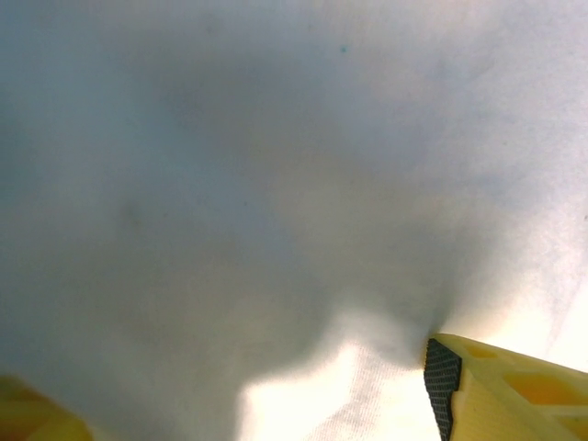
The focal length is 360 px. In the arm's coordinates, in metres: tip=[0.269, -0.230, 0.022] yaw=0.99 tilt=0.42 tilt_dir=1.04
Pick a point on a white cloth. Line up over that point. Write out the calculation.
White cloth: at (260, 193)
Spot straight below the gripper: (298, 350)
Offset right in the picture: about -0.005 m
Offset up in the picture: about 0.042 m
Picture right, in the arm's axes = (cos(yaw), sin(yaw)) = (cos(0.99), sin(0.99)) = (0.549, 0.836)
Picture up, in the arm's axes = (-sin(yaw), cos(yaw)) = (-0.836, 0.549)
Move = offset right * picture right + offset up * picture up = -0.005 * (0.549, 0.836) + 0.042 * (-0.836, 0.549) = (-0.038, 0.019) m
Goal = tip + move = (0.269, -0.230) + (-0.038, 0.019) = (0.231, -0.211) m
Distance to move = sqrt((-0.038)^2 + 0.019^2) = 0.042 m
Lined up before moving (within 0.02 m)? 0.042 >= 0.02, so no
